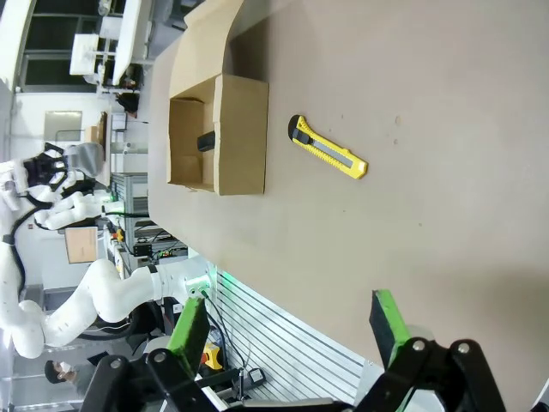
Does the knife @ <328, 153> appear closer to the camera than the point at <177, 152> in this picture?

yes

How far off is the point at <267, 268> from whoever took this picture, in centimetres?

51.2cm

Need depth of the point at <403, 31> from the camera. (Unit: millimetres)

277mm

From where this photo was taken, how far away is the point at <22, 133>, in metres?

4.134m

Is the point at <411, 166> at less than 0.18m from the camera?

no

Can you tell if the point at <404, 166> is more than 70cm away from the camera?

no

